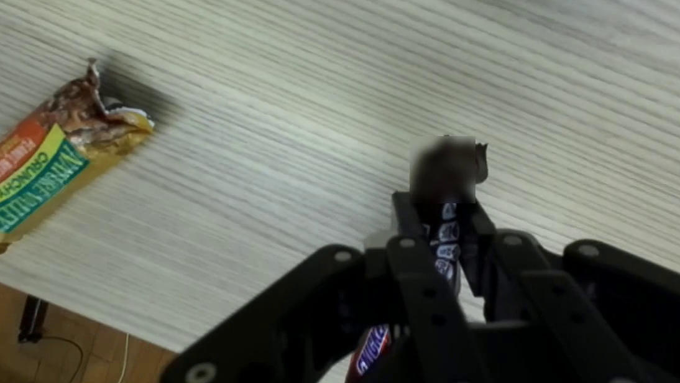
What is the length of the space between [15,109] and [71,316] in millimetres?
1115

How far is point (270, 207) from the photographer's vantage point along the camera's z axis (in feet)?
0.812

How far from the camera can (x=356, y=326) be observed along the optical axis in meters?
0.124

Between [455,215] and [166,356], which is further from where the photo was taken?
[166,356]

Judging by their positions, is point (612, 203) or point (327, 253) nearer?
point (327, 253)

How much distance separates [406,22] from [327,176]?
0.086m

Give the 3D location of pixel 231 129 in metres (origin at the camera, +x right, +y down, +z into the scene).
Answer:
(-0.056, -0.032, 0.236)

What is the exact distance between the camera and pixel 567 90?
0.212 metres

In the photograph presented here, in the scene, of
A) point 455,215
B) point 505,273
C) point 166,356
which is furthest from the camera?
point 166,356

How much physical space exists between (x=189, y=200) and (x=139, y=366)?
3.726 ft

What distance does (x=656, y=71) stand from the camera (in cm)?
20.5

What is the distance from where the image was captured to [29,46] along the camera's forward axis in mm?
234

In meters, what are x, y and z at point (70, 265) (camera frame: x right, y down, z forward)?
(-0.158, 0.043, 0.272)

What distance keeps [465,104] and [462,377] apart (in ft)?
0.554

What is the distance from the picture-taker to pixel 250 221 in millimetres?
251

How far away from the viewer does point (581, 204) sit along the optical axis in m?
0.228

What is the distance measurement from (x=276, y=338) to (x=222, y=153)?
0.164 meters

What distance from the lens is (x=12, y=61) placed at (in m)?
0.237

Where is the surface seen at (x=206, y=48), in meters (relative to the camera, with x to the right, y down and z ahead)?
(-0.066, -0.071, 0.224)

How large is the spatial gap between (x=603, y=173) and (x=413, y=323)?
18.3 centimetres

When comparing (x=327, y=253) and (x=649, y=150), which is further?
(x=649, y=150)

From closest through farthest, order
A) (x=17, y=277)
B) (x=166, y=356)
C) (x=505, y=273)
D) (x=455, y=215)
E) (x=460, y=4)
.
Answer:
1. (x=505, y=273)
2. (x=455, y=215)
3. (x=460, y=4)
4. (x=17, y=277)
5. (x=166, y=356)

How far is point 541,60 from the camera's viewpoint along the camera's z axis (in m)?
0.209
